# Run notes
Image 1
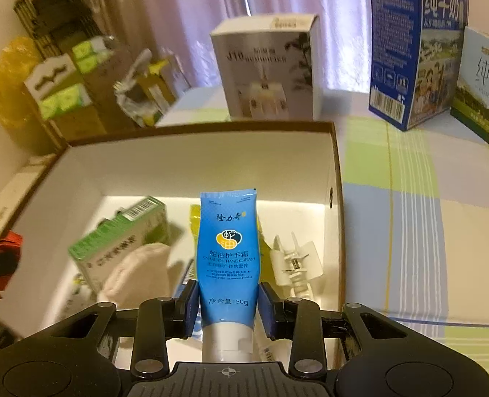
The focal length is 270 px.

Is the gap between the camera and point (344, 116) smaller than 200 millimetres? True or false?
False.
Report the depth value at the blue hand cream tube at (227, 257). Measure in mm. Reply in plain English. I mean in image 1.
145 millimetres.
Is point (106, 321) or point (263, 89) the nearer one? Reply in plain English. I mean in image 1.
Going with point (106, 321).
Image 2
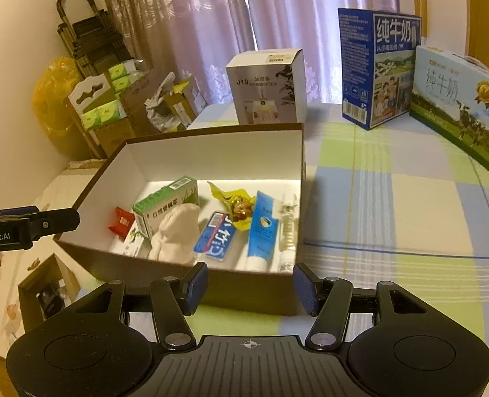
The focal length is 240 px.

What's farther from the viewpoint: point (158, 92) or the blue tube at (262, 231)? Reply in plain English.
The more distant is point (158, 92).
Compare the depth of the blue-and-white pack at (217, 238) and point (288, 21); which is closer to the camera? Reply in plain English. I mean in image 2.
The blue-and-white pack at (217, 238), it seems.
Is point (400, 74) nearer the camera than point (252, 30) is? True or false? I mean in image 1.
False.
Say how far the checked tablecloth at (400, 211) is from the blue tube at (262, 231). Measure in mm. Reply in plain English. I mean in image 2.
Best guess: 223 millimetres.
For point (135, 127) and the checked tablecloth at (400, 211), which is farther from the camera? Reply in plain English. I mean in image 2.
Point (135, 127) is deeper.
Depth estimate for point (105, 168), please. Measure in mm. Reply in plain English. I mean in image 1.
Approximately 334 millimetres.
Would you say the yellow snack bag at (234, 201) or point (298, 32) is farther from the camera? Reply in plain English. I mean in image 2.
Point (298, 32) is farther.
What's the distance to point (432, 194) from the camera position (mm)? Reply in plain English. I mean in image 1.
That's 301 millimetres.
